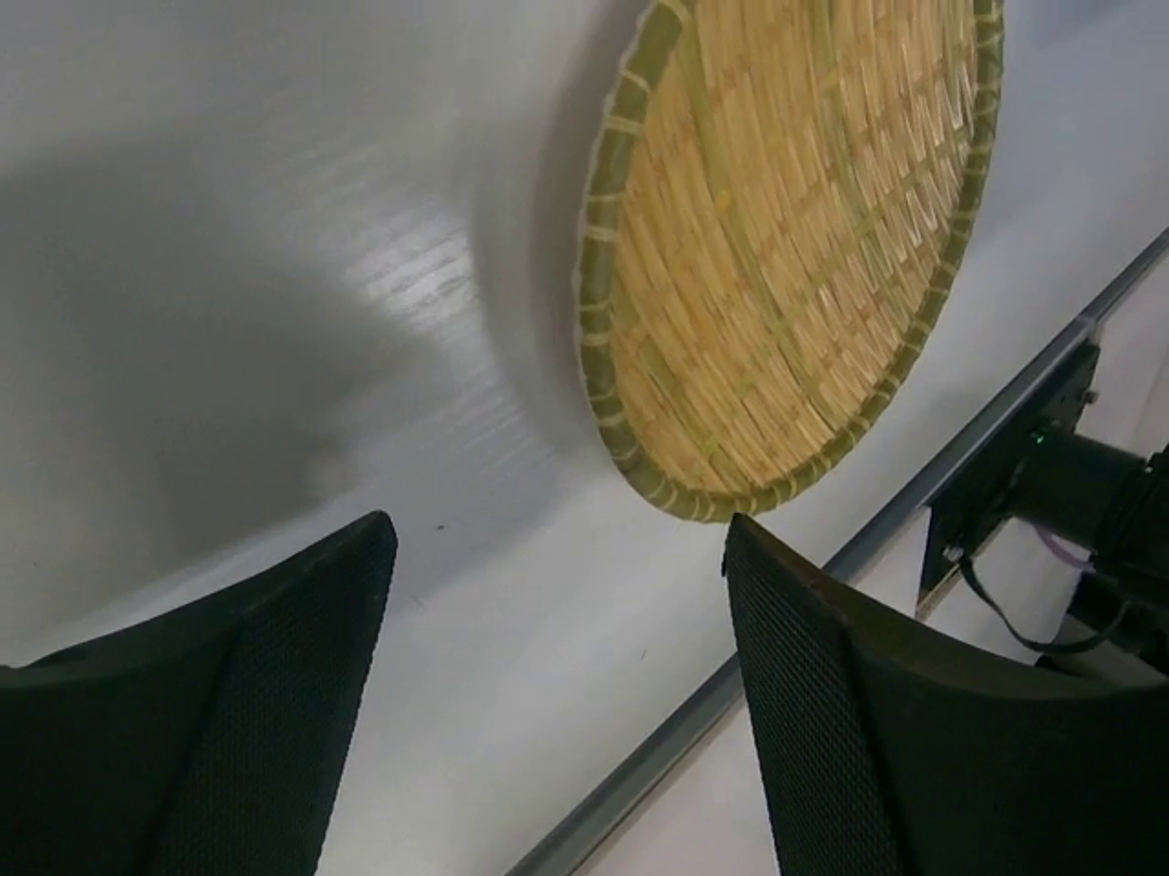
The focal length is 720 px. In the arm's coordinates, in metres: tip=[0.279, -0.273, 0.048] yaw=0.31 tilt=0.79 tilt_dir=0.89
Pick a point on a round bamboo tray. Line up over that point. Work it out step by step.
Round bamboo tray: at (793, 156)
Going straight down, the gripper lands at: (460, 458)
Gap right in the image ≈ 0.103 m
Gap up in the image ≈ 0.064 m
Image right, in the arm's axes = (cos(yaw), sin(yaw)) = (cos(0.31), sin(0.31)) = (0.952, 0.305)
Image up, in the arm's axes = (-sin(yaw), cos(yaw)) = (-0.305, 0.952)
Move = gap right × image right + gap up × image up = 0.103 × (0.952, 0.305) + 0.064 × (-0.305, 0.952) = (0.079, 0.092) m
Target = tip + move = (0.279, -0.273) + (0.079, 0.092) = (0.358, -0.181) m
Length of the move = √(0.079² + 0.092²) = 0.121 m
Lined up to begin with (within 0.02 m)? 0.121 ≥ 0.02, so no
